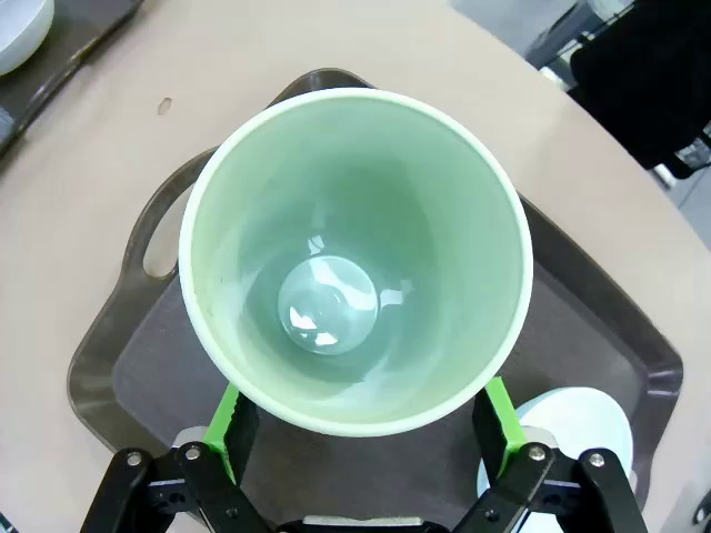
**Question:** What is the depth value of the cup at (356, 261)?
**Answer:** ~8.6 inches

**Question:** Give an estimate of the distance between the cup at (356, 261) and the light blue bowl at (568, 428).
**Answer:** ~6.3 inches

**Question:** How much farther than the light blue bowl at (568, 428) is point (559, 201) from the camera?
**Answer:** ~3.4 inches

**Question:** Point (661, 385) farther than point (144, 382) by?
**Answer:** ~1.6 inches

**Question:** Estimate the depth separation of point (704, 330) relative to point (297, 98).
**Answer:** ~7.9 inches

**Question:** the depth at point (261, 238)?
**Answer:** ~5.9 inches

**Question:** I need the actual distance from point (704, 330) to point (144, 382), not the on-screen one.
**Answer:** ~19.4 inches

